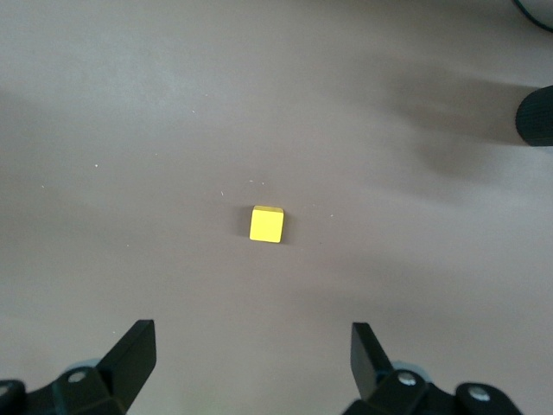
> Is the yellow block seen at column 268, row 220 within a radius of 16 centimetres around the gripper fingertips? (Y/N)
N
